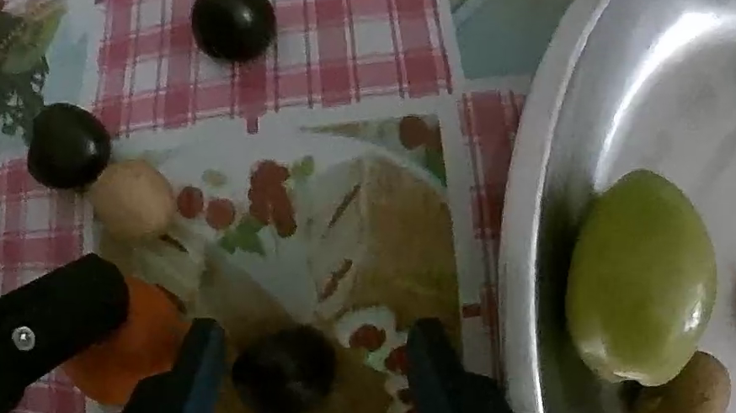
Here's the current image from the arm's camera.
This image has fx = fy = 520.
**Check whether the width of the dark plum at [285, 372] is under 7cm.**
yep

